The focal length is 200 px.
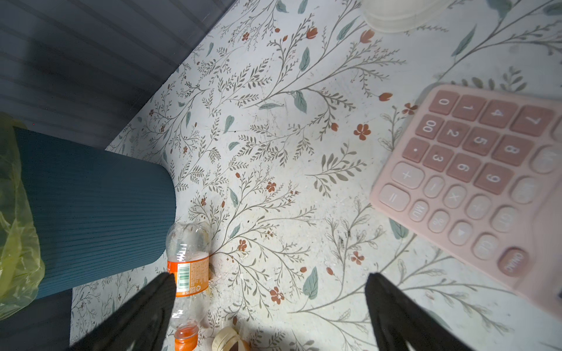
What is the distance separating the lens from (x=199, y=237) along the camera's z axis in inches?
11.61

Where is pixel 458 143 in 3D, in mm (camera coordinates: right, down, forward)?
(149, -21, 156)

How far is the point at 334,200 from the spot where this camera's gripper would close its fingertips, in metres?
0.147

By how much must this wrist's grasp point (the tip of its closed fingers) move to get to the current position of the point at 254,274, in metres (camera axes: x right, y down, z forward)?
(-0.021, 0.079, 0.169)

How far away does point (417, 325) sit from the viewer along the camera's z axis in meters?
0.063

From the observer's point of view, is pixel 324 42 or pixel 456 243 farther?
pixel 324 42

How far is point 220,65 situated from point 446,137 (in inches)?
13.69

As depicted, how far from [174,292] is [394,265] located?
18.6 centimetres

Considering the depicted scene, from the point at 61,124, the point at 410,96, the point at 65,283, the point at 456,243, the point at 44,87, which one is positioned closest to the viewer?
the point at 456,243

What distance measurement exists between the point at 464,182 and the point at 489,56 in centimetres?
10.7

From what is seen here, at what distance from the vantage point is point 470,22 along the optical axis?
17.7 cm

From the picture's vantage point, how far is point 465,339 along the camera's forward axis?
15.3 centimetres

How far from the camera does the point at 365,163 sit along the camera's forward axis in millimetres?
209

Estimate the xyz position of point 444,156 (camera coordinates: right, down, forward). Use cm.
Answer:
(14.2, -1.2, 16.1)

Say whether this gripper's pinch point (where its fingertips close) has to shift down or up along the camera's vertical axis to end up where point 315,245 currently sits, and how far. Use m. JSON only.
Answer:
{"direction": "down", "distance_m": 0.029}

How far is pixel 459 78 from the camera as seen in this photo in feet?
0.578

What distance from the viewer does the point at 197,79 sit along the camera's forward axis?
0.398 m

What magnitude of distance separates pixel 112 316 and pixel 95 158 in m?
0.323

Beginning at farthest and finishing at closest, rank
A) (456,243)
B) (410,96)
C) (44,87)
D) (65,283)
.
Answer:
(44,87) > (65,283) > (410,96) > (456,243)

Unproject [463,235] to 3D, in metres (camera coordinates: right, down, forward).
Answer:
(0.142, 0.044, 0.145)

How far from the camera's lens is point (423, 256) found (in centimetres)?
17.3

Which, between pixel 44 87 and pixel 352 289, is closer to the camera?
pixel 352 289

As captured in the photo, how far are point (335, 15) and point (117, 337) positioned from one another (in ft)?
1.080

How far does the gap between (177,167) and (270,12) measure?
30.6 cm

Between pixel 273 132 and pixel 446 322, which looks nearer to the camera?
pixel 446 322

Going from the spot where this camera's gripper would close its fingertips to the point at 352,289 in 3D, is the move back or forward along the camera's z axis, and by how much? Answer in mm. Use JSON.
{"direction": "forward", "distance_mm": 105}

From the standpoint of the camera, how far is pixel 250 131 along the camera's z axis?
303 mm
